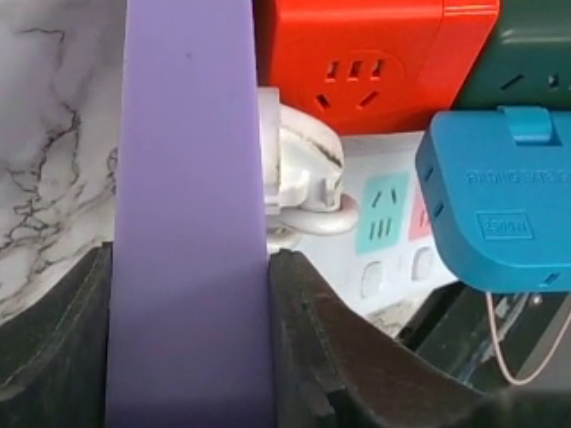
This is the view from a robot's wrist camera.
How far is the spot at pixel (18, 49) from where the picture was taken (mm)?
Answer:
Somewhere near 210mm.
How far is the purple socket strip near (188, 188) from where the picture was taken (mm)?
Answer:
Somewhere near 143mm.
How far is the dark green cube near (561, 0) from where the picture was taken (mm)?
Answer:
Somewhere near 197mm.
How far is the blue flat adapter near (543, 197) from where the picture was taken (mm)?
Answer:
Somewhere near 198mm.
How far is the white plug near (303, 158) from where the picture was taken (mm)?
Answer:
Somewhere near 176mm.
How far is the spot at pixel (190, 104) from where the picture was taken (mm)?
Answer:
Somewhere near 152mm.
